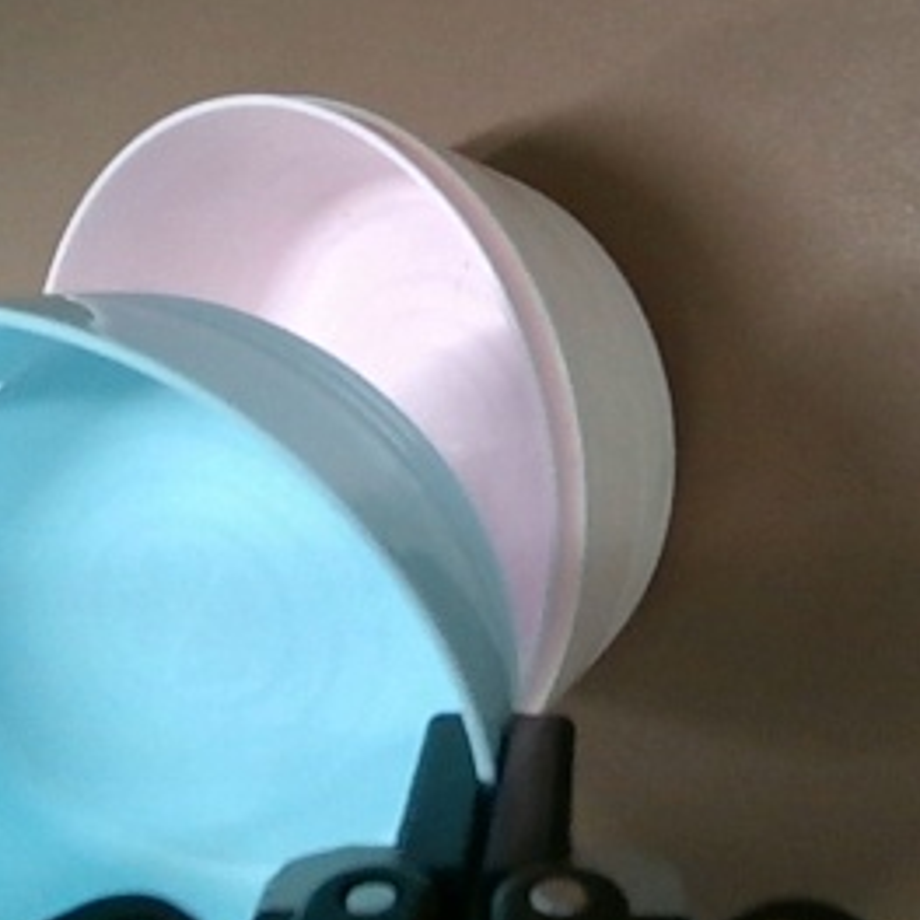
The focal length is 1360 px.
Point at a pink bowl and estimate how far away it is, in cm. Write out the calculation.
Position in the image: (435, 274)
Endpoints: (162, 121), (655, 556)
Size in the image = √((655 - 162)² + (556 - 121)²) = 657 px
True size ≈ 10.9 cm
Distance from the camera = focal length × true size / size in the image = 1360 × 10.9 / 657 = 22.6 cm
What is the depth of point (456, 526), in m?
0.159
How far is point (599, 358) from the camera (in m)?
0.217
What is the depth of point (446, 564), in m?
0.151
